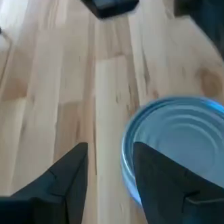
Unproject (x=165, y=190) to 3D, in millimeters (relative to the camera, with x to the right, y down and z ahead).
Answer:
(17, 26, 72)

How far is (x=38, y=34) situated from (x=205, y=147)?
0.874ft

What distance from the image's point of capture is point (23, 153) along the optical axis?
8.58 inches

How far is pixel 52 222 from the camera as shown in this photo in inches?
1.71

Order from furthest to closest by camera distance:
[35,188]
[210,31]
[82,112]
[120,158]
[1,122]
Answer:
1. [1,122]
2. [82,112]
3. [120,158]
4. [210,31]
5. [35,188]

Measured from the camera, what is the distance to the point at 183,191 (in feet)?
0.204

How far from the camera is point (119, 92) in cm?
22.5

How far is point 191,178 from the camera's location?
0.071 meters

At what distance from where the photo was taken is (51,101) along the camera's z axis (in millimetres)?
242

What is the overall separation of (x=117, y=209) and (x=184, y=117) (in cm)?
9.0

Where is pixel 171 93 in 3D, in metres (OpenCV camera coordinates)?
(0.055, -0.018, 0.209)

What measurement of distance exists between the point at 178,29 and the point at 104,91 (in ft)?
0.350

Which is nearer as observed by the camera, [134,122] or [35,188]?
[35,188]

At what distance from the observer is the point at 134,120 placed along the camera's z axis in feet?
0.628

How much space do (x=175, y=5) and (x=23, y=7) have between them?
0.309 metres

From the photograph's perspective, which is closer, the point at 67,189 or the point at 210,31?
the point at 67,189

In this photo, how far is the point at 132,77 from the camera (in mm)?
230
